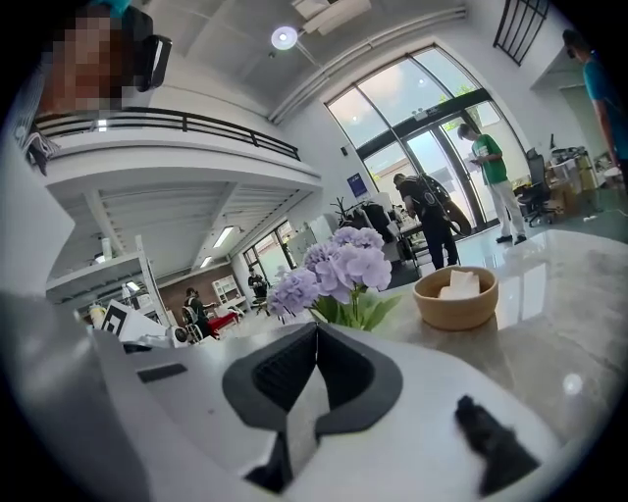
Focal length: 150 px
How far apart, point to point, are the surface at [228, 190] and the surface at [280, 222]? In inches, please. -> It comes to 91.2 in.
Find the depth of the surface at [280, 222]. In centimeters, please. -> 440.5 cm or so.
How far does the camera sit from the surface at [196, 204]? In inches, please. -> The surface at [196, 204] sits about 84.2 in away.
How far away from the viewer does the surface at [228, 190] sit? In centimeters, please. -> Looks like 211.4 cm.
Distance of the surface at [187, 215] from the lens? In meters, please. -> That's 2.244 m.
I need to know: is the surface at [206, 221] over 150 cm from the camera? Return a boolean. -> true
